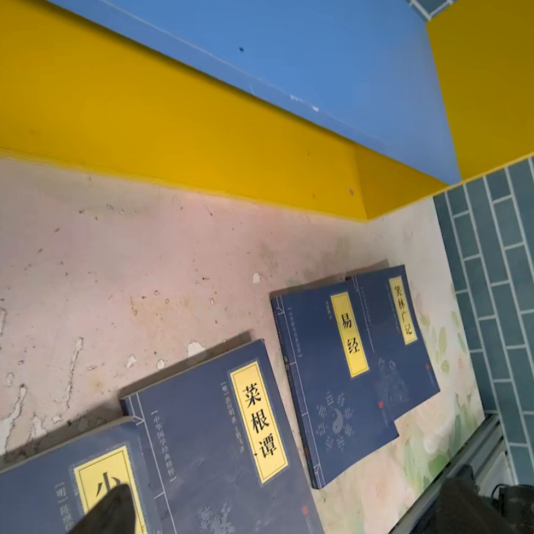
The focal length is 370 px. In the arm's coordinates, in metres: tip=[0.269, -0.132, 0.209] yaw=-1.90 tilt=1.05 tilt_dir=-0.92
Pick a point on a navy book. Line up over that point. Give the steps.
Navy book: at (228, 478)
Where the gripper would land: (59, 458)
Error right in the image ≈ 0.123 m
Error up in the image ≈ -0.020 m
Image right, in the arm's axes = (cos(yaw), sin(yaw)) = (cos(-1.90), sin(-1.90)) = (-0.323, -0.946)
Image up, in the arm's axes = (-sin(yaw), cos(yaw)) = (0.946, -0.323)
Move = error right * image right + error up * image up = 0.123 * (-0.323, -0.946) + (-0.020) * (0.946, -0.323) = (-0.059, -0.110) m
Goal = tip + move = (0.269, -0.132) + (-0.059, -0.110) = (0.210, -0.242) m
Length of the move = sqrt((-0.059)^2 + (-0.110)^2) = 0.125 m
Lined up already (within 0.02 m)? 0.125 >= 0.02, so no
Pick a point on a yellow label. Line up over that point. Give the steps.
Yellow label: at (250, 392)
Where the gripper would land: (59, 458)
Error right in the image ≈ 0.140 m
Error up in the image ≈ 0.042 m
Image right, in the arm's axes = (cos(yaw), sin(yaw)) = (cos(-1.90), sin(-1.90)) = (-0.323, -0.946)
Image up, in the arm's axes = (-sin(yaw), cos(yaw)) = (0.946, -0.323)
Move = error right * image right + error up * image up = 0.140 * (-0.323, -0.946) + 0.042 * (0.946, -0.323) = (-0.005, -0.146) m
Goal = tip + move = (0.269, -0.132) + (-0.005, -0.146) = (0.264, -0.278) m
Length of the move = sqrt((-0.005)^2 + (-0.146)^2) = 0.146 m
Lined up already (within 0.02 m)? 0.146 >= 0.02, so no
